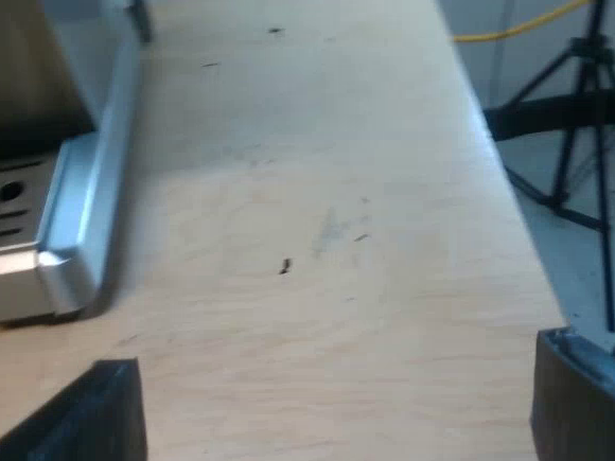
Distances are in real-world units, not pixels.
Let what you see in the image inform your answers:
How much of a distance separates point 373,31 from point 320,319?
329mm

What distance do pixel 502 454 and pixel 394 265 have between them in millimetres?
138

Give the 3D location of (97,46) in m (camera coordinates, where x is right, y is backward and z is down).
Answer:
(-0.161, -0.509, -0.142)

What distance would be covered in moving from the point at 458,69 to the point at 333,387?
318 millimetres

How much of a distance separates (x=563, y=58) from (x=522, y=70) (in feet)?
0.372

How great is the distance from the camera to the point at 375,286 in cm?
41.4

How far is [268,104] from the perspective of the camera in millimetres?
564

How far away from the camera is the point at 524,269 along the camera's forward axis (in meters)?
0.405

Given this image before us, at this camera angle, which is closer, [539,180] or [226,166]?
[226,166]

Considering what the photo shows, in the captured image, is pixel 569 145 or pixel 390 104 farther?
pixel 569 145

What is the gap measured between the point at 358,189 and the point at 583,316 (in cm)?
90.5

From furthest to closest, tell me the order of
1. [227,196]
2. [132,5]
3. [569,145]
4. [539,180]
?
[539,180] → [569,145] → [132,5] → [227,196]

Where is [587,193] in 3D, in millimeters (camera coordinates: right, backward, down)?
(614, -1413, -81)

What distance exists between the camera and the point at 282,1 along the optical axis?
2.227 ft

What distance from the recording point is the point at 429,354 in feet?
1.229

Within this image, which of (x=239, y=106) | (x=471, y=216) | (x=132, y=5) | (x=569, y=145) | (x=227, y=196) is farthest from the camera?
(x=569, y=145)

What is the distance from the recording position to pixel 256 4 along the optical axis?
2.235 feet

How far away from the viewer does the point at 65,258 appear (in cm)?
39.9

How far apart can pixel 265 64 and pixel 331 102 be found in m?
0.091

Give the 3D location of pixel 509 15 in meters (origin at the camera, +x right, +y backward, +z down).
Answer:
(0.356, -1.151, -0.380)

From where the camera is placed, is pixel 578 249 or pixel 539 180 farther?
pixel 539 180

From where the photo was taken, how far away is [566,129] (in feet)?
4.190

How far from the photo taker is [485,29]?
1170 millimetres
